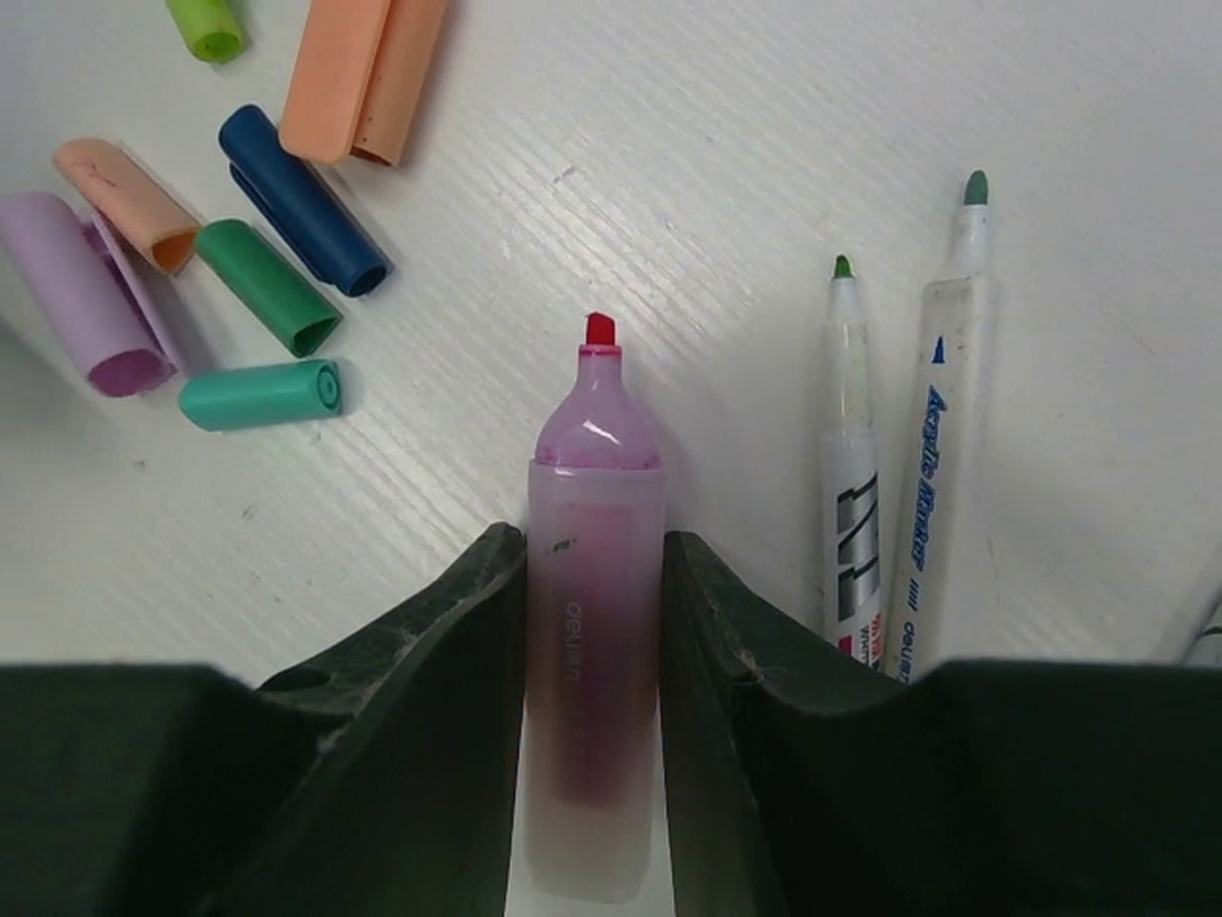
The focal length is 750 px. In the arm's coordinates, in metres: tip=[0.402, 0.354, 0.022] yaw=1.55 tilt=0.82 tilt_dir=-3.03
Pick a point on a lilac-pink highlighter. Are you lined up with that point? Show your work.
Lilac-pink highlighter: pixel (596, 530)
Where the gripper would land, going straight down: (593, 546)
Gap right in the picture ~ 0.005 m
Gap up in the picture ~ 0.007 m
Picture right, in the arm's axes = (cos(yaw), sin(yaw)) = (cos(1.55), sin(1.55)) = (0.021, 1.000)
Picture up, in the arm's axes = (-sin(yaw), cos(yaw)) = (-1.000, 0.021)
Move = gap right * picture right + gap up * picture up = 0.005 * (0.021, 1.000) + 0.007 * (-1.000, 0.021) = (-0.007, 0.005) m
Goal = tip + move = (0.402, 0.354) + (-0.007, 0.005) = (0.395, 0.359) m
Length of the move = sqrt((-0.007)**2 + 0.005**2) = 0.009 m
Lined up (within 0.02 m)? 0.009 < 0.02, so yes
